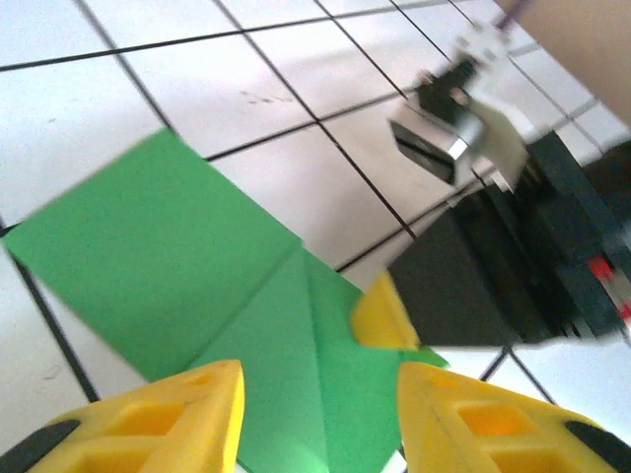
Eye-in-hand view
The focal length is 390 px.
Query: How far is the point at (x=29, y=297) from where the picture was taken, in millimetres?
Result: Roughly 169mm.
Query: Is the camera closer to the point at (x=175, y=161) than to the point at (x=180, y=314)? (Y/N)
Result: N.
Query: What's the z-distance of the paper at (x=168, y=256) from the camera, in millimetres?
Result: Roughly 199mm.
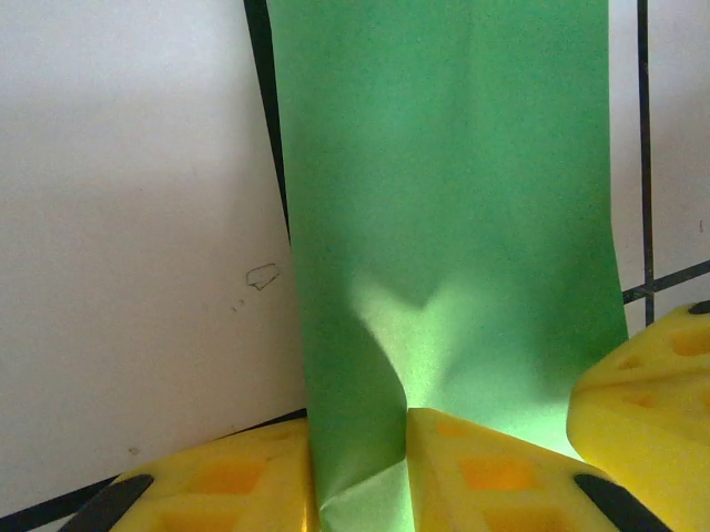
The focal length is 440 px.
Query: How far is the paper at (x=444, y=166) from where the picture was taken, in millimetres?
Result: Roughly 90mm.
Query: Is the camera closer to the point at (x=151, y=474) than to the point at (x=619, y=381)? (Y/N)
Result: Y.
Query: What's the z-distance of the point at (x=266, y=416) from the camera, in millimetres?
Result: Roughly 86mm.
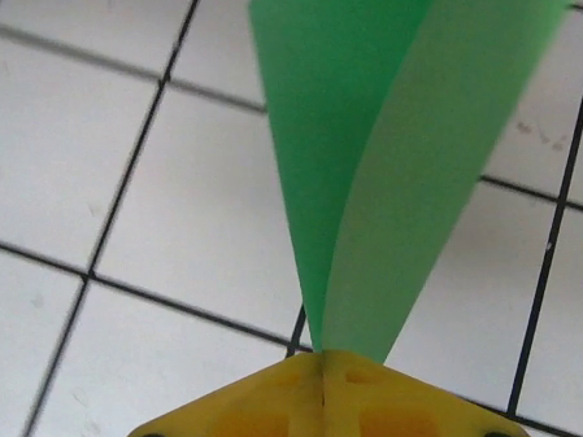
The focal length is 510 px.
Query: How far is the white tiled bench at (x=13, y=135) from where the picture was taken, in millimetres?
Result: Roughly 252mm.
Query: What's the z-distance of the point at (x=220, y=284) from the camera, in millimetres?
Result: Roughly 238mm.
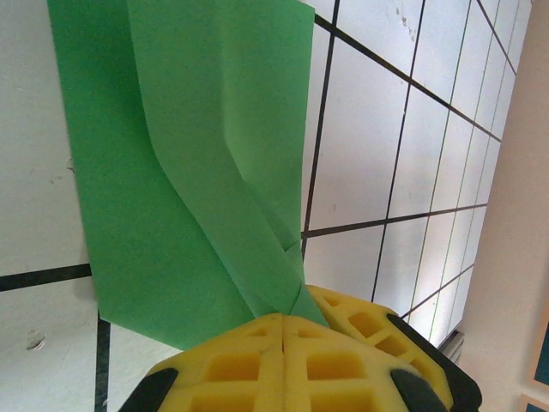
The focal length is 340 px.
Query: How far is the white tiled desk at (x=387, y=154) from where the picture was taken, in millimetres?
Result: Roughly 230mm.
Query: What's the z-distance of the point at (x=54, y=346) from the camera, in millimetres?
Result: Roughly 95mm.
